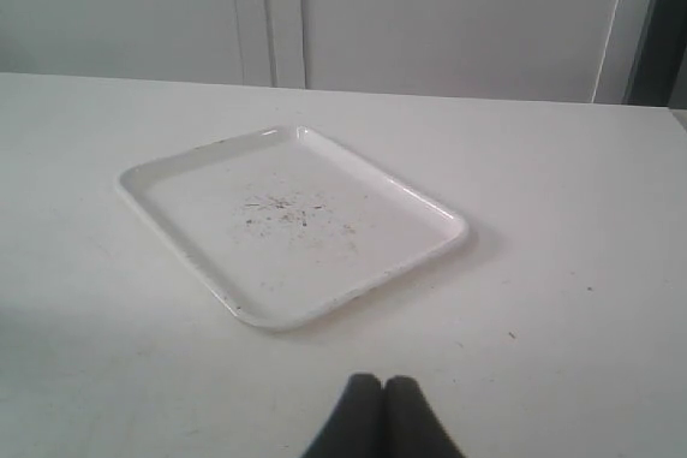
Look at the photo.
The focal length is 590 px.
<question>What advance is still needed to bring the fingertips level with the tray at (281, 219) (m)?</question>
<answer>0.349 m</answer>
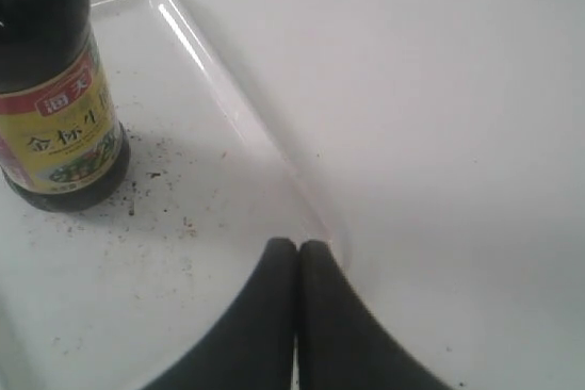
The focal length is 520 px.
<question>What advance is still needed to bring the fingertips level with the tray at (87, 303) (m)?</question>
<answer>0.137 m</answer>
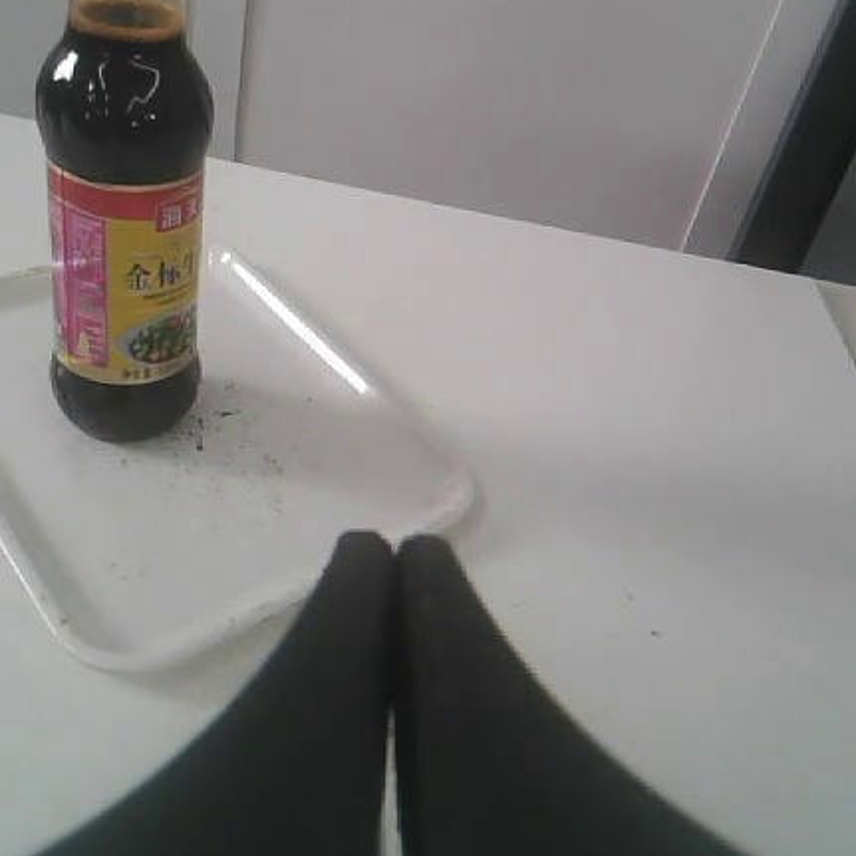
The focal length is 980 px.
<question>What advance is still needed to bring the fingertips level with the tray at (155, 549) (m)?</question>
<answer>0.245 m</answer>
